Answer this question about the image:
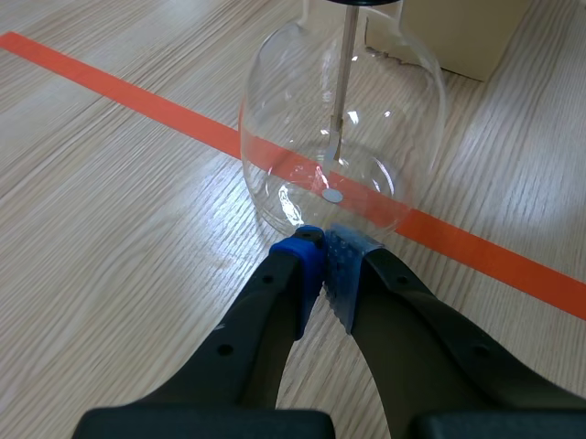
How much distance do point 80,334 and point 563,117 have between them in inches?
12.59

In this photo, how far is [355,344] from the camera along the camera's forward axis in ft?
0.540

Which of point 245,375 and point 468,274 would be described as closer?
point 245,375

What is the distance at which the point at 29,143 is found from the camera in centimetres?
23.5

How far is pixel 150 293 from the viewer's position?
0.593 feet

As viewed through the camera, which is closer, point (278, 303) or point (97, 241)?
point (278, 303)

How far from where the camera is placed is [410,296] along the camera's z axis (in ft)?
0.315

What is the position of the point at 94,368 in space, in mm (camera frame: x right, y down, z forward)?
(-92, 65, 163)

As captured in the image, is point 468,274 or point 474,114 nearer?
point 468,274

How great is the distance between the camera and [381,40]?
273mm

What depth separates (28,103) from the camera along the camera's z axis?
255 mm

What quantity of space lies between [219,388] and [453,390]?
1.89 inches

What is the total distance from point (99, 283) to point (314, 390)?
12.1 centimetres

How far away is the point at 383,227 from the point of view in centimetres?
19.5

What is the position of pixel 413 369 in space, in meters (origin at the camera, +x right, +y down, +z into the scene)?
(0.030, 0.036, 0.091)

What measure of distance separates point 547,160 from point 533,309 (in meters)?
0.104

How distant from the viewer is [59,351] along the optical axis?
0.547 feet

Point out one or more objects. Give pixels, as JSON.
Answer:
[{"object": "thin metal rod", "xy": [341, 82]}]
